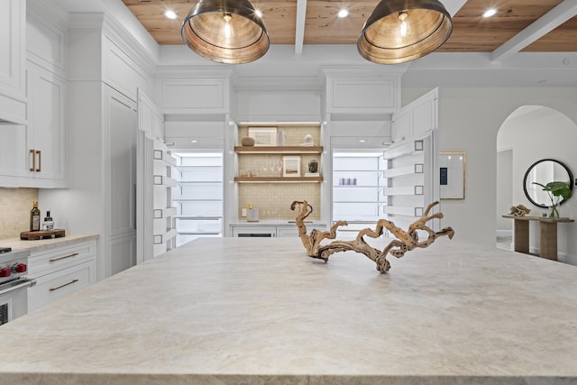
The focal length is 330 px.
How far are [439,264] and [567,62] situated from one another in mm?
4194

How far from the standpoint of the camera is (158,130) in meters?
3.76

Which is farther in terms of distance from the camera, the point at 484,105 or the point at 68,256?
the point at 484,105

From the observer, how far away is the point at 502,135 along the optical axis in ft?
24.1

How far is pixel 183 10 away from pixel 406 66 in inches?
95.7

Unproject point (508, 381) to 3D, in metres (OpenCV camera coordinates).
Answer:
(0.31, 0.27, 0.47)

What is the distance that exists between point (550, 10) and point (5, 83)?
4.35 meters

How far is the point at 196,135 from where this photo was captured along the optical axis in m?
4.06

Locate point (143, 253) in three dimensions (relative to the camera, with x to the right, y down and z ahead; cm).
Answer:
(-126, 53, 286)

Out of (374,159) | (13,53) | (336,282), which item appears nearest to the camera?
(336,282)

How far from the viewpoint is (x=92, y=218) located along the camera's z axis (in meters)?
2.75

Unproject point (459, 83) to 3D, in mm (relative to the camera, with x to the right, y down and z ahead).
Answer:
(2246, -1434, 4324)

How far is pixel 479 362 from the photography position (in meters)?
0.51

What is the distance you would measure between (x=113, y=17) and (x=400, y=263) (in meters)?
3.00

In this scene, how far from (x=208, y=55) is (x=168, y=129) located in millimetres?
2674

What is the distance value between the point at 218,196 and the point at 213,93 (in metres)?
1.26

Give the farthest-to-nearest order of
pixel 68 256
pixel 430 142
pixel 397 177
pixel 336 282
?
pixel 397 177, pixel 430 142, pixel 68 256, pixel 336 282

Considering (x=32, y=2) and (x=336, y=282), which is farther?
(x=32, y=2)

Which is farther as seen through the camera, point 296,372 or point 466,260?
point 466,260

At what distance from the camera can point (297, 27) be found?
314 cm

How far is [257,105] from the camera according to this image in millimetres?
4246

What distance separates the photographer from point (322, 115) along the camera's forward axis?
416cm

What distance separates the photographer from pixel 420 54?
5.31ft
